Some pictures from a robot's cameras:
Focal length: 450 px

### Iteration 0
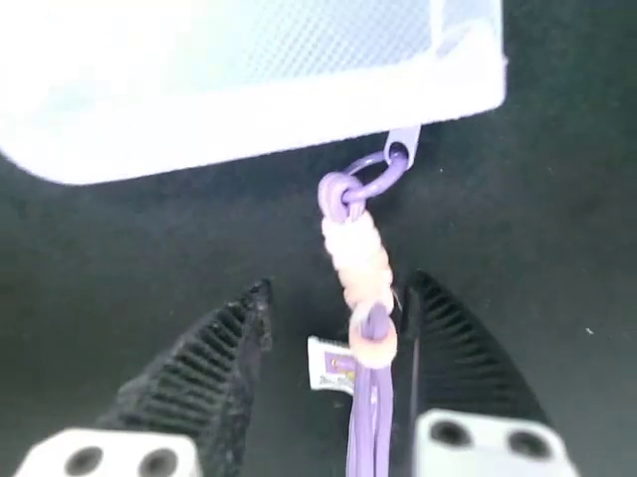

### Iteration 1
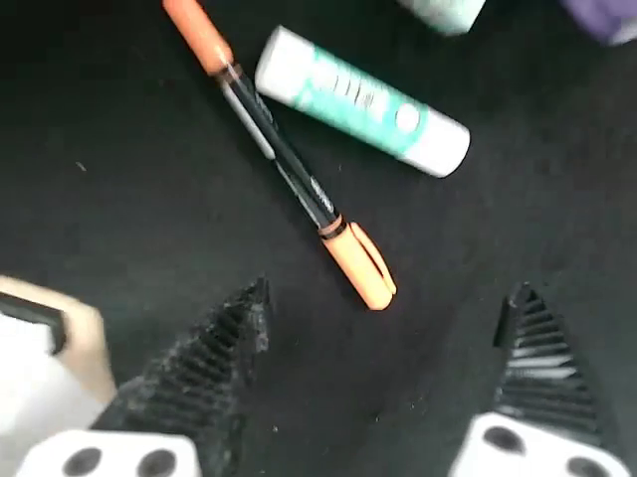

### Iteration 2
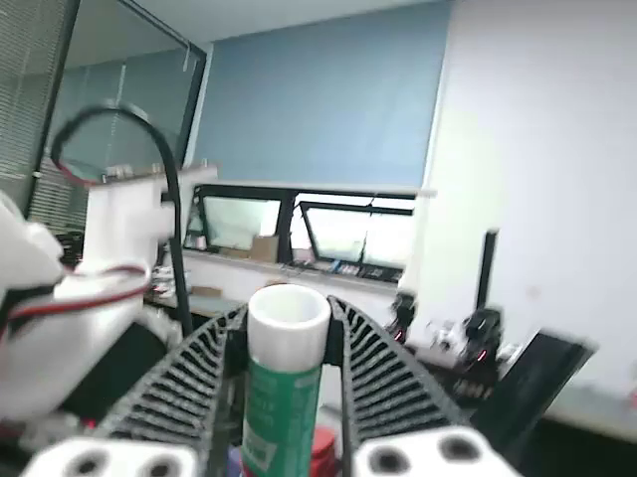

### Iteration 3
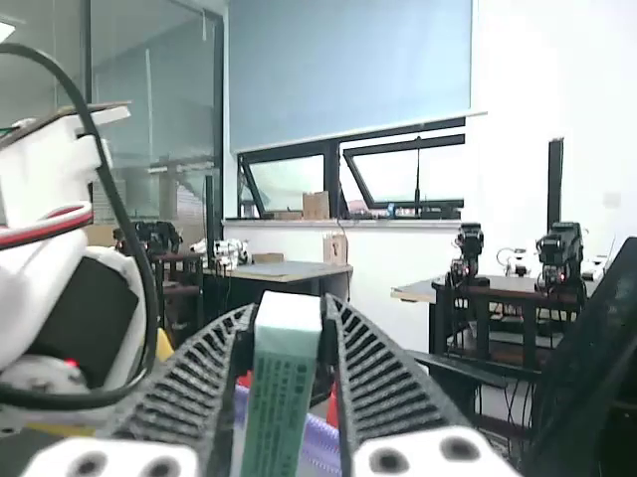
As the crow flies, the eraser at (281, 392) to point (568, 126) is 209.7 centimetres.
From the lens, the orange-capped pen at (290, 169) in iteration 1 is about 17.3 centimetres away.
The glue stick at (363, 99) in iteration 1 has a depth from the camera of 16.5 centimetres.
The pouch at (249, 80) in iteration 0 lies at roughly 12.2 centimetres from the camera.
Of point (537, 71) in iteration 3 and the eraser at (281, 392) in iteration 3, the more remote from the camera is point (537, 71) in iteration 3.
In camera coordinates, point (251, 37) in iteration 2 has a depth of 268.6 centimetres.
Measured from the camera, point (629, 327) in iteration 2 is 142.5 centimetres away.
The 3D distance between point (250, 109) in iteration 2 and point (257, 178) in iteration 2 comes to 42.8 centimetres.
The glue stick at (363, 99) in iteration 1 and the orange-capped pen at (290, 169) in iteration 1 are 3.7 centimetres apart.
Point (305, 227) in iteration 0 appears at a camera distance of 14.2 centimetres.
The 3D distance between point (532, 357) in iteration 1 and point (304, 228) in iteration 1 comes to 10.9 centimetres.
